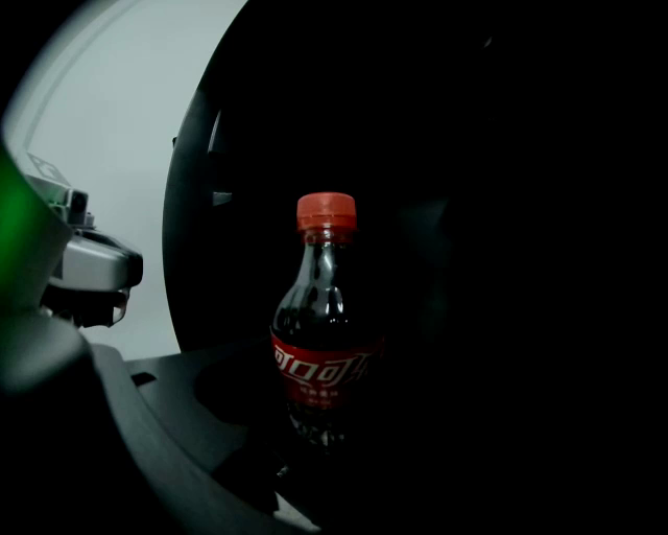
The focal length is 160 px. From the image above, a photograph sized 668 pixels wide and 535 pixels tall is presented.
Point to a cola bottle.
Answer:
(325, 345)

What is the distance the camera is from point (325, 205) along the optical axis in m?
0.070
